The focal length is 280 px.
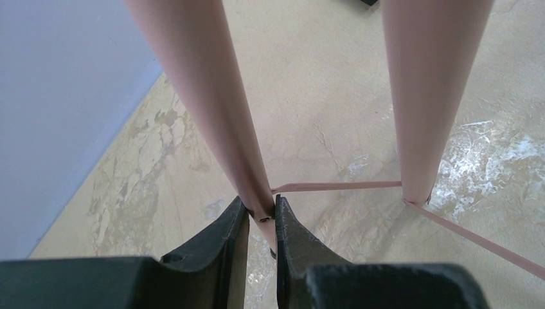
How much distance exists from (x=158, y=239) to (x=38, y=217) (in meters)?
0.277

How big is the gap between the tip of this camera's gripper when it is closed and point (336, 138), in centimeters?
16.8

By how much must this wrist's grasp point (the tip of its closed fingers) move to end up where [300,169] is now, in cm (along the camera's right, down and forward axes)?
(3.3, -1.0, 15.2)

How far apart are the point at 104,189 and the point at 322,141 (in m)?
0.351

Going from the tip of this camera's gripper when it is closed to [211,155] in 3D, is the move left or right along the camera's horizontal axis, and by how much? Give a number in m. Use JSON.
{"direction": "left", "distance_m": 0.078}

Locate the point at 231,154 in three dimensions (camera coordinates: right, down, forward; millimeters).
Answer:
(-15, -1, 91)

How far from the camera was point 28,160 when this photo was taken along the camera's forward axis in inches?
16.47

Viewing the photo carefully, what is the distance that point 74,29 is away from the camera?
38.4 cm

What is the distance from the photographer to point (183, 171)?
37.0 centimetres

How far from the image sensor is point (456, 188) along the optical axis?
0.767 ft

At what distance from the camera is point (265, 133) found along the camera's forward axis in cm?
33.4

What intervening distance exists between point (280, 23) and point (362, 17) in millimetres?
111

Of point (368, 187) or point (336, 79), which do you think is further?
point (336, 79)

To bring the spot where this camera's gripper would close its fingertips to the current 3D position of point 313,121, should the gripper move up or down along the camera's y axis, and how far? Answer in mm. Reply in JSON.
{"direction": "up", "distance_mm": 64}

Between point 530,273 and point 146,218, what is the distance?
0.400 meters

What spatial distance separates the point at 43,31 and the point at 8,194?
0.254 meters

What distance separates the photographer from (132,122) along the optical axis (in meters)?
0.450

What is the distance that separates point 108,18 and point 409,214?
0.475 meters

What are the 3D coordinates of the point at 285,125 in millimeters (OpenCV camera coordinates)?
(9, -36, 326)

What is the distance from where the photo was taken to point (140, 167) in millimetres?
409

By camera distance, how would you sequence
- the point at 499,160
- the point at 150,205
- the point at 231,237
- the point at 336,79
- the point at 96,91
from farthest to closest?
the point at 96,91
the point at 150,205
the point at 336,79
the point at 499,160
the point at 231,237

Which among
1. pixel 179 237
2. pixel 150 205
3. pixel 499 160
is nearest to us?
pixel 499 160

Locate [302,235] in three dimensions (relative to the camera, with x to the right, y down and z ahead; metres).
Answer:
(0.008, 0.026, 0.092)

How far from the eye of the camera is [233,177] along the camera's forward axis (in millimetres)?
104

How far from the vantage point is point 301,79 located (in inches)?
13.23

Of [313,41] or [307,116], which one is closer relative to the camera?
[307,116]

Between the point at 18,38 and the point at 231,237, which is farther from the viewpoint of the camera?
the point at 18,38
